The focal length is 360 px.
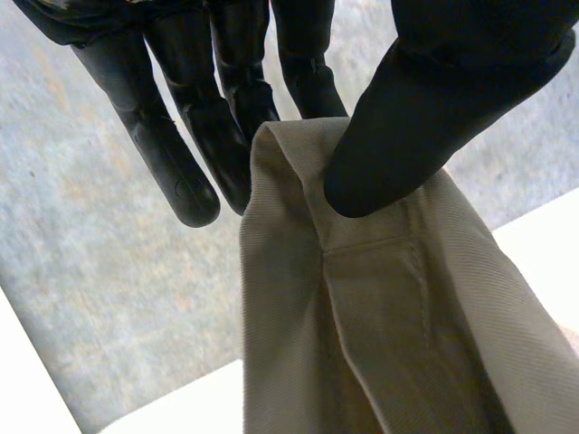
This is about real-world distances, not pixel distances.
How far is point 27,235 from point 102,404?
33.8 centimetres

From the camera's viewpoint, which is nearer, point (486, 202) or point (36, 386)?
point (36, 386)

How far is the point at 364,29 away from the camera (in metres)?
0.706

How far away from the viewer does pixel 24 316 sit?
2.031 feet

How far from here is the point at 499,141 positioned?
0.776m

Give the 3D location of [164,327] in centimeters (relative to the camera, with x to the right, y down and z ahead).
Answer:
(-23.8, 20.4, 66.7)

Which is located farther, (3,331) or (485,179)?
(485,179)

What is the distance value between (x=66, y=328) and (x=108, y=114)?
39.2 centimetres

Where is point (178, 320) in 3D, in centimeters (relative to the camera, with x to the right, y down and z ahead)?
(-21.2, 19.1, 67.1)

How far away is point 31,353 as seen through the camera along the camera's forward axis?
0.603 meters

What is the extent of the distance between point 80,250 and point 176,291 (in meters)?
0.183

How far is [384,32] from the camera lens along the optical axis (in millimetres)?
714

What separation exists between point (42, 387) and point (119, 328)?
143 millimetres

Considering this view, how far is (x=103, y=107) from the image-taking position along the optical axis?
623mm

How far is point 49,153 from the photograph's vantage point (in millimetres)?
611

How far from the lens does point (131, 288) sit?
0.651 m

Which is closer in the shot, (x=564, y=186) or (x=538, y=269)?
(x=538, y=269)

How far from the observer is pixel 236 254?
26.91 inches

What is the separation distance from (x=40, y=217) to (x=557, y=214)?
994mm

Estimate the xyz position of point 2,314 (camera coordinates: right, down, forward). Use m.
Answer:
(-0.479, 0.157, 0.585)

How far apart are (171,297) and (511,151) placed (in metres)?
0.784
